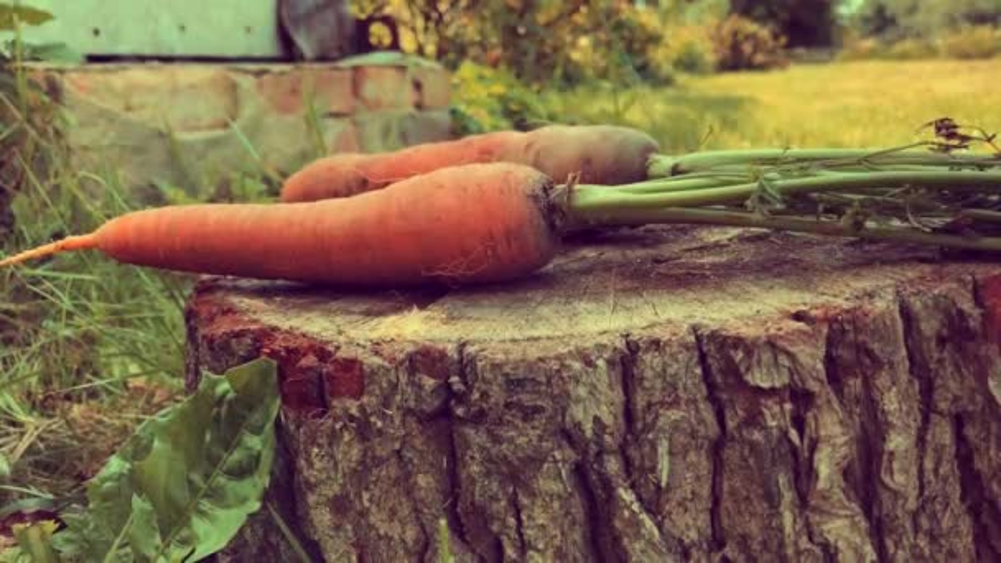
[request] camera to the red brick at (305,86) distance pls
(a) 0.9 metres
(b) 1.9 metres
(c) 4.1 metres
(d) 0.4 metres
[reply] (c) 4.1 metres
